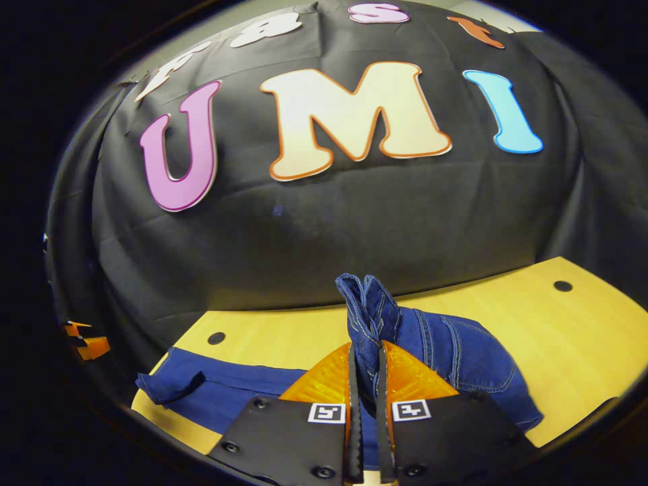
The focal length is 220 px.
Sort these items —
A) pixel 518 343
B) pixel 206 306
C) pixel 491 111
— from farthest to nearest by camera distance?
pixel 206 306 > pixel 491 111 > pixel 518 343

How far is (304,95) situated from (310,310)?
63.3 centimetres

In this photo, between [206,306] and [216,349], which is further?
[206,306]

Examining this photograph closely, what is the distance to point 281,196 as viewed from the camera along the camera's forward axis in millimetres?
486

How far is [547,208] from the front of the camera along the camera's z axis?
406 millimetres

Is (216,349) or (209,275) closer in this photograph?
(216,349)

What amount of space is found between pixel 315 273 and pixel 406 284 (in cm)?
25.0

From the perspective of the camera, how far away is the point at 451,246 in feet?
1.645

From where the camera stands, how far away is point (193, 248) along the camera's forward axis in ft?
1.789

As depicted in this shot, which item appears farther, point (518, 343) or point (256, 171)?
point (256, 171)

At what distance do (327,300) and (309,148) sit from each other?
1.456 feet

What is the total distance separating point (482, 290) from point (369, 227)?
1.244ft

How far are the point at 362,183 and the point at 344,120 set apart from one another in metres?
0.182

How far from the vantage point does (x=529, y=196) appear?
0.415 metres

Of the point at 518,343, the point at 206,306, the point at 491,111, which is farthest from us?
the point at 206,306

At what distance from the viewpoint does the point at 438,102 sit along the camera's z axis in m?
0.387

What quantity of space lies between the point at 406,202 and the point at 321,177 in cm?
20.9

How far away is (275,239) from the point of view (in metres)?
0.523

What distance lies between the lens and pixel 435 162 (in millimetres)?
439

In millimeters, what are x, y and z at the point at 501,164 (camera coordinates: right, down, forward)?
(477, -261, 409)

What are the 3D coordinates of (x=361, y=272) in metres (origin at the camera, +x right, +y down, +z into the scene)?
(0.095, 0.086, 0.545)

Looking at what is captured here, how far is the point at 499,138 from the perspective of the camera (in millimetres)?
384

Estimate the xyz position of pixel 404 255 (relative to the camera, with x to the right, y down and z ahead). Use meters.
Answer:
(0.206, 0.036, 0.524)
